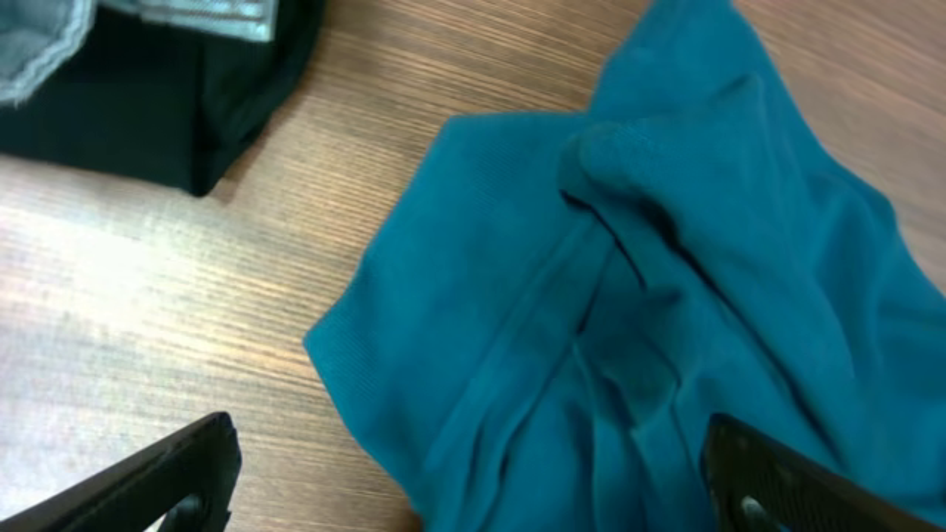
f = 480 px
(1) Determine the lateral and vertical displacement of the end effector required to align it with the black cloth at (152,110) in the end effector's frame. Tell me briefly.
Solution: It's 9.8 cm left and 5.1 cm up.
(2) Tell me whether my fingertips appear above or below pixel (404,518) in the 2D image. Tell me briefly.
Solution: The fingertips appear above pixel (404,518) in the 2D image.
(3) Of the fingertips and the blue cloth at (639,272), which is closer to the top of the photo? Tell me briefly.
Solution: The blue cloth at (639,272) is nearer the top of the photo than the fingertips.
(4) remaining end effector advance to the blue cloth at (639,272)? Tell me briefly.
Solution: Still 11.7 cm.
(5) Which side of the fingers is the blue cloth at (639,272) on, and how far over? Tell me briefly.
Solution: I'd say 7.3 cm right.
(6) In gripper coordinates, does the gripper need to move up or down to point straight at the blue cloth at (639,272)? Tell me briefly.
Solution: Move the gripper down.
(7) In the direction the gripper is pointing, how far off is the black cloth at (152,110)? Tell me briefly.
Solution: Around 8.1 cm forward.
